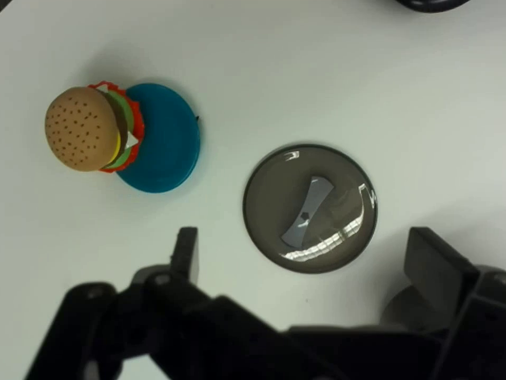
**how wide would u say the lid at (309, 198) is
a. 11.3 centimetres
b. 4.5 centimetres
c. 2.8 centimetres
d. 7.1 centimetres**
a.

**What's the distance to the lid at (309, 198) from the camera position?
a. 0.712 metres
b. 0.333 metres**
b.

